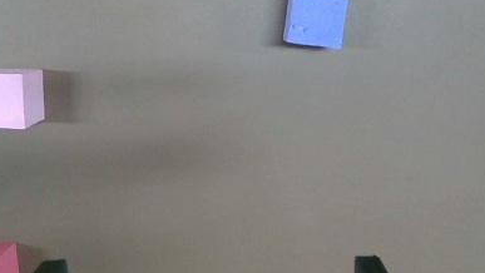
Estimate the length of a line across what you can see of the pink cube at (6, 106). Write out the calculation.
True size ≈ 6.6 cm
Opposite edges: (6, 69), (6, 128)
Size in pixels = 128 - 69 = 59 px
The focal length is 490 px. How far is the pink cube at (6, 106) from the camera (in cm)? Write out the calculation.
Depth = focal length · true size / size in pixels = 490 · 6.6 / 59 = 54.8 cm
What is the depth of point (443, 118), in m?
0.610
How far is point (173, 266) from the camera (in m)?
0.630
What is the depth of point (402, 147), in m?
0.615
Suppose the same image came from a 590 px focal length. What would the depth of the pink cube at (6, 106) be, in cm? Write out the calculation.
Depth = focal length · true size / size in pixels = 590 · 6.6 / 59 = 66.0 cm
